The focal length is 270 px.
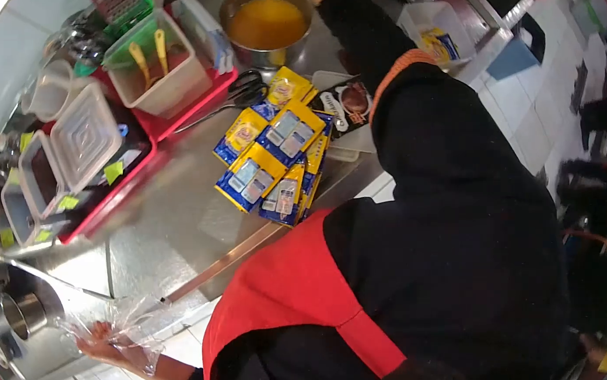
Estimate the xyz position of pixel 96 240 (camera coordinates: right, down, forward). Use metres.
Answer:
(-0.468, 0.126, 0.480)

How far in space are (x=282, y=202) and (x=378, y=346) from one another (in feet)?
1.11

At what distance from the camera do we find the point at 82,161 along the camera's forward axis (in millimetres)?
322

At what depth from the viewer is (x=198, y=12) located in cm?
34.7

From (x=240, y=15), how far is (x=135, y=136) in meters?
0.33

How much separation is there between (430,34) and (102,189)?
2.538 ft

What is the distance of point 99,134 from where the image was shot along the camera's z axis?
319 millimetres

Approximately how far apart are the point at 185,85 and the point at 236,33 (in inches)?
6.83

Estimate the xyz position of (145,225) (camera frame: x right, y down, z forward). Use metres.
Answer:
(-0.327, 0.079, 0.493)

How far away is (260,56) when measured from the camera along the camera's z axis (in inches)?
18.50

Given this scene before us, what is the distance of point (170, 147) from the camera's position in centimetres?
50.7

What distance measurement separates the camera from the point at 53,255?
472 mm

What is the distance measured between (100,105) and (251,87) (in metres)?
0.28

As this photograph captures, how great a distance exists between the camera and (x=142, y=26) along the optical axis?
0.33 m

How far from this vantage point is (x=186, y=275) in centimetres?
50.8

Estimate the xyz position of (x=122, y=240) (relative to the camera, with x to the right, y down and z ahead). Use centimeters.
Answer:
(-38.6, 11.7, 48.4)

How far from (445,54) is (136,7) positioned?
0.64 metres

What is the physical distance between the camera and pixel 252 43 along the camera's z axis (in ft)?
1.59
